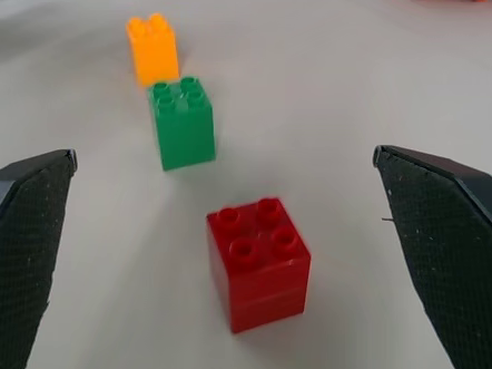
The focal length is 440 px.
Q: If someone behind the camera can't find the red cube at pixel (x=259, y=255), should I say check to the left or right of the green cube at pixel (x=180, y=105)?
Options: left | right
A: right
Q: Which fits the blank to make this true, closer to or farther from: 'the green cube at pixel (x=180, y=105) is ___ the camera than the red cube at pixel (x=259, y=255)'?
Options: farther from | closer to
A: farther from
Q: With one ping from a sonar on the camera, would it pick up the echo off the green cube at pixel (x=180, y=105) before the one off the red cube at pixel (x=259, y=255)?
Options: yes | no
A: no
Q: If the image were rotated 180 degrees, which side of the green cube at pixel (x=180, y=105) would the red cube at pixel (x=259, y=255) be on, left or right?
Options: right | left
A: left
